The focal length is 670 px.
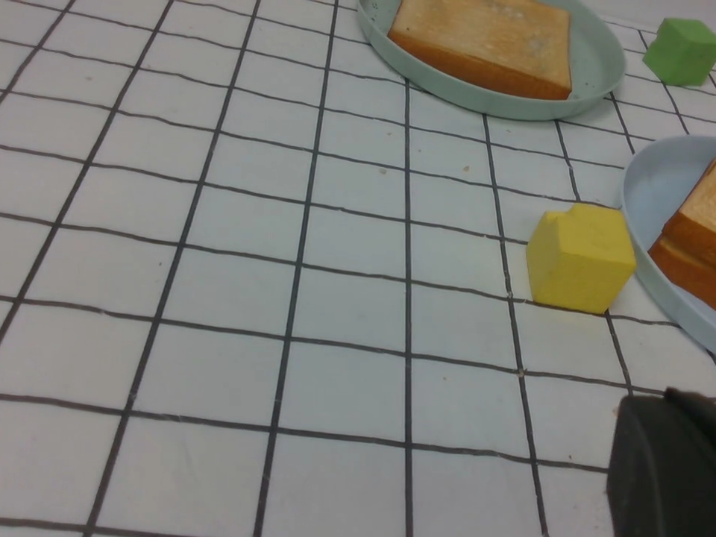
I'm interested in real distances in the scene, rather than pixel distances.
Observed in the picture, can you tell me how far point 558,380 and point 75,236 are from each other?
0.209 meters

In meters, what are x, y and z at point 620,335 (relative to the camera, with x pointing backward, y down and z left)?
(-0.310, 0.032, -0.123)

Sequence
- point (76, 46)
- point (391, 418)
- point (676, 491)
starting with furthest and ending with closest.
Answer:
1. point (76, 46)
2. point (391, 418)
3. point (676, 491)

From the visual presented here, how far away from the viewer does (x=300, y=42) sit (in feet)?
1.451

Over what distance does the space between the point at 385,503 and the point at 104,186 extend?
0.186 meters

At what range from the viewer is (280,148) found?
1.178 ft

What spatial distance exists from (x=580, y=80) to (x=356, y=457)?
352 mm

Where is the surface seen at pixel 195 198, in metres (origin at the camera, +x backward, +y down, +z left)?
(-0.315, -0.032, 0.074)

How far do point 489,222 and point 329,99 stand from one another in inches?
4.98

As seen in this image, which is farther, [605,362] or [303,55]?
[303,55]

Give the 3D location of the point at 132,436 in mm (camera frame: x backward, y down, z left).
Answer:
(-226, 55, 74)

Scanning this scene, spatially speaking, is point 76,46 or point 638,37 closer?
point 76,46

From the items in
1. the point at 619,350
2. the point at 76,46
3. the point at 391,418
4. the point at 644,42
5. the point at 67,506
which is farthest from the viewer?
the point at 644,42

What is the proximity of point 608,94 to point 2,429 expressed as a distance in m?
0.431

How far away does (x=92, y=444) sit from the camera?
0.221 metres

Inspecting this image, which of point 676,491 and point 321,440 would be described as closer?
point 676,491

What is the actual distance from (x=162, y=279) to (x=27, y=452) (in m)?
0.084

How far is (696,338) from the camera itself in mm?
312

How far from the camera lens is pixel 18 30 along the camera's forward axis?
1.252 feet

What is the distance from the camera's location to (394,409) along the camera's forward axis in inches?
10.07

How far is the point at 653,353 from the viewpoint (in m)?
0.307

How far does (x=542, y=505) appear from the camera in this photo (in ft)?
0.787

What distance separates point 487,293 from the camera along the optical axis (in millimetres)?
313
